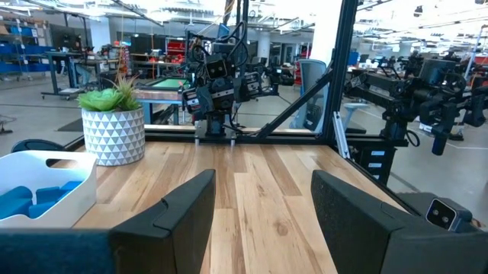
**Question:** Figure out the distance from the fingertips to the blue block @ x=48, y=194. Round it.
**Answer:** It's 43 cm.

